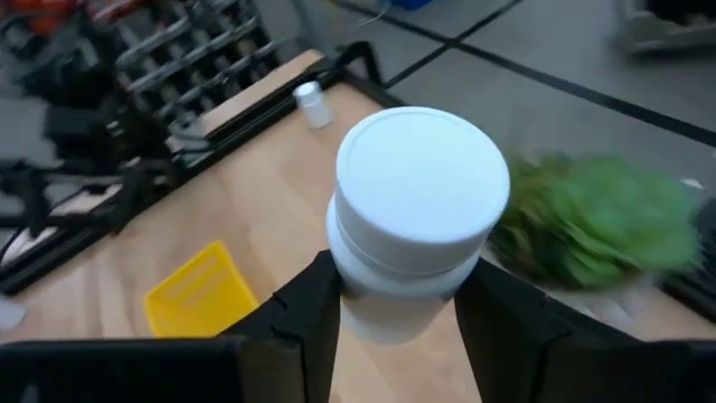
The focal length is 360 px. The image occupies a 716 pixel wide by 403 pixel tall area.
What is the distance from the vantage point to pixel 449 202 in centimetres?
6.8

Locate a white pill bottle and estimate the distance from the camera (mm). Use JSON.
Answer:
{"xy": [416, 218], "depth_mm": 67}

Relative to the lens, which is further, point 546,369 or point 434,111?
point 434,111

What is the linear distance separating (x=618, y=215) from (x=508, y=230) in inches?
2.56

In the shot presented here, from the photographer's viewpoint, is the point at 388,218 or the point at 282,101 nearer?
the point at 388,218

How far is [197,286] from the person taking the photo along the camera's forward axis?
461mm

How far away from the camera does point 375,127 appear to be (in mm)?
78

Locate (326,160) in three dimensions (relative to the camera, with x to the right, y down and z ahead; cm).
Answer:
(-5.2, -6.8, 58.1)

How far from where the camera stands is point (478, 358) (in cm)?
8.5

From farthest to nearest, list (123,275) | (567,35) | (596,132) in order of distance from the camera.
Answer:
(567,35) > (596,132) > (123,275)

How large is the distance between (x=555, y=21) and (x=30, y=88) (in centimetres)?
238.1

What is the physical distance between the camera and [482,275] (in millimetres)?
85

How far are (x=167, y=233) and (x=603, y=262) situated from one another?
590 millimetres

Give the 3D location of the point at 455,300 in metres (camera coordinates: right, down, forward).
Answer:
(0.026, 0.026, 0.097)

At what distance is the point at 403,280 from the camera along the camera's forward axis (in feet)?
0.26

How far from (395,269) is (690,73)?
209.6 cm

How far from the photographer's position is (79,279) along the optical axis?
22.85 inches

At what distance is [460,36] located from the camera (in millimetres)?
2236
